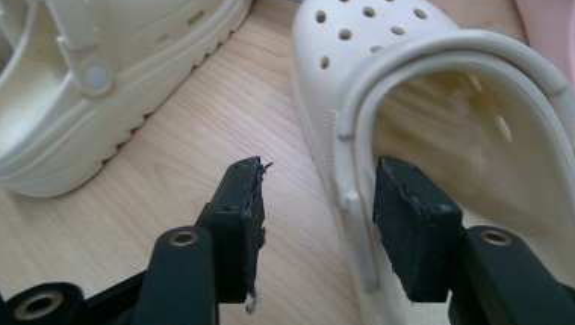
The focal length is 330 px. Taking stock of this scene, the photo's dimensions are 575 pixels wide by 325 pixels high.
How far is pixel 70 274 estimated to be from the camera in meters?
0.214

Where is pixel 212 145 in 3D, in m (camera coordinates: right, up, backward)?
(-0.054, 0.012, -0.238)

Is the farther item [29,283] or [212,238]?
[29,283]

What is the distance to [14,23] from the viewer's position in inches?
9.19

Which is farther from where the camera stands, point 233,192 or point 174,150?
point 174,150

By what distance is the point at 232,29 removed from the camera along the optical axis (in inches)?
11.39

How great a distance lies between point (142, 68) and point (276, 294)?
0.607 ft

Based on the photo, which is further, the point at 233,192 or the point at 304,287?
the point at 304,287

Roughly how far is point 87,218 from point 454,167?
0.241 metres

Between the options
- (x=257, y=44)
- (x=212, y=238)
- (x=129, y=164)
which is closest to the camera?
(x=212, y=238)

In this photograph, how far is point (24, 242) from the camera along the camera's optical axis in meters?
0.234

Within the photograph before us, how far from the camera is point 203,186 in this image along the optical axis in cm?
22.3

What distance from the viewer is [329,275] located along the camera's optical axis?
17.8 cm

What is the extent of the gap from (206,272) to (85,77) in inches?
7.99

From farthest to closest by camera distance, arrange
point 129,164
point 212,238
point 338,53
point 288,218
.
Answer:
point 129,164 > point 288,218 > point 338,53 > point 212,238

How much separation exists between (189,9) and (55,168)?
0.490 feet

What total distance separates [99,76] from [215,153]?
90mm

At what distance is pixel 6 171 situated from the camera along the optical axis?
20.9 centimetres

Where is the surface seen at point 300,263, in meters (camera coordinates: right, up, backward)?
(0.007, -0.057, -0.184)

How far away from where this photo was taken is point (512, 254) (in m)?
0.063

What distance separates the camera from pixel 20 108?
24.8cm

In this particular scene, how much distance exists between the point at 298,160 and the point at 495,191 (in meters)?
0.112

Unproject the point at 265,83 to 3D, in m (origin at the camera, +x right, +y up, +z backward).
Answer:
(-0.017, 0.061, -0.255)
